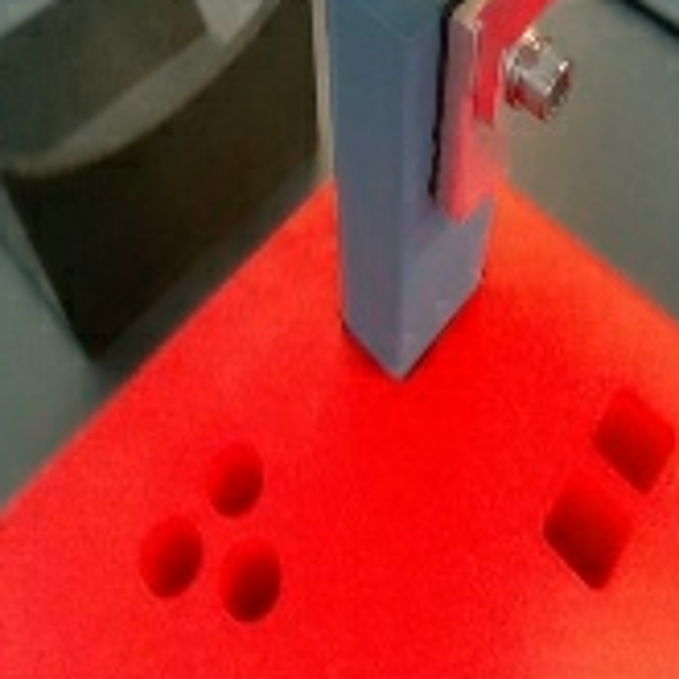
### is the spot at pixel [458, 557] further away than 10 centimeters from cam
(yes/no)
Yes

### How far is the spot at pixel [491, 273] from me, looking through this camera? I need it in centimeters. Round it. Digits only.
20

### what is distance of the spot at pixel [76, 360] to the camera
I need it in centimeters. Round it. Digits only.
25

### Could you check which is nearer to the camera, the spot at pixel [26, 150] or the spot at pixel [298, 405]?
spot at pixel [298, 405]

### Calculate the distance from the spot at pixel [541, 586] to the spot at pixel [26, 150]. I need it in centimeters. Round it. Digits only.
24

